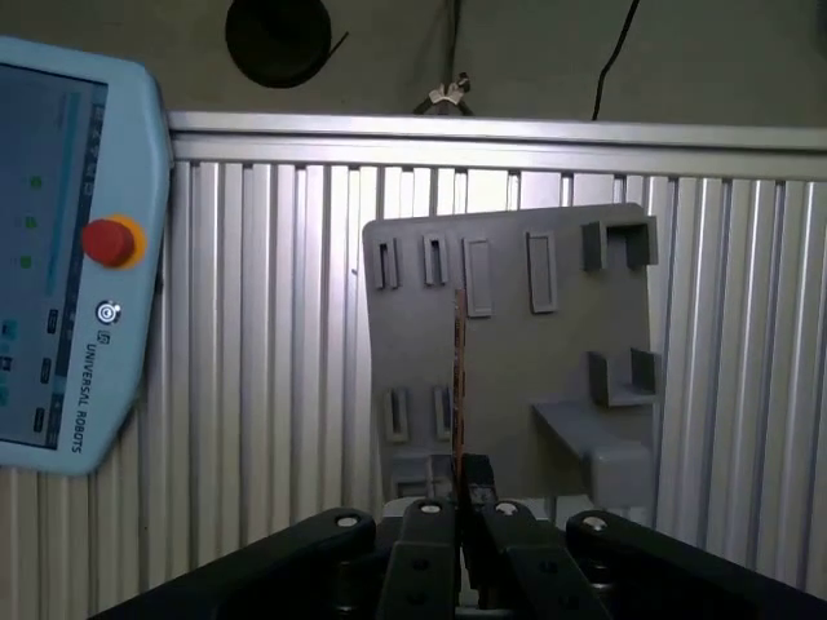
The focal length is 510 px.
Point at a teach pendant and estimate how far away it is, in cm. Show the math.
Pixel: (57, 257)
Opposite edges: (85, 53), (85, 473)
Size in pixels = 473 − 53 = 420 px
Actual size ≈ 29.1 cm
Depth = focal length × actual size / size in pixels = 510 × 29.1 / 420 = 35.3 cm
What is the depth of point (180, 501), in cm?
39.2
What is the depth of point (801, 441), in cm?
38.7
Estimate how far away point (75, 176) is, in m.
0.349
